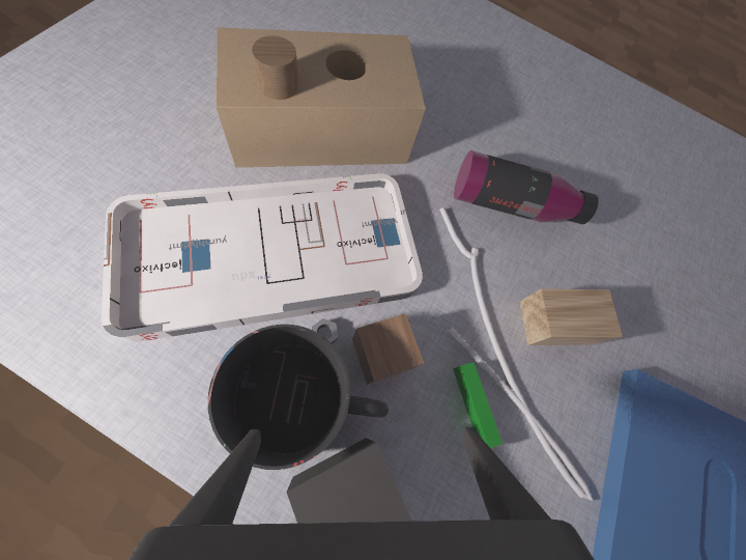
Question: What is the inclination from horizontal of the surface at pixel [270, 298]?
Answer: 0 deg

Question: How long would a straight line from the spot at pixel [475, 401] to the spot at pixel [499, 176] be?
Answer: 0.193 m

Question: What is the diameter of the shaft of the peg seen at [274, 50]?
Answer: 0.031 m

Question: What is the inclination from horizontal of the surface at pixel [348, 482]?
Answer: 0 deg

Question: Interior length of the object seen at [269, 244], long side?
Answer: 0.231 m

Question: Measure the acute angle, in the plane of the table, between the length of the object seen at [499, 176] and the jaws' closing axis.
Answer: 13 deg

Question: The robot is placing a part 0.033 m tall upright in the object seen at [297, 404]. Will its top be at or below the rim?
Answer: Yes

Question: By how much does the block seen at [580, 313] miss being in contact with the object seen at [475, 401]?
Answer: 0.061 m

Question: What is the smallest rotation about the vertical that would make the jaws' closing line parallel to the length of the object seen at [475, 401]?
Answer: 75 deg

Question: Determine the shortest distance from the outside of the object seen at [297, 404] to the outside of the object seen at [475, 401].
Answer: 0.070 m

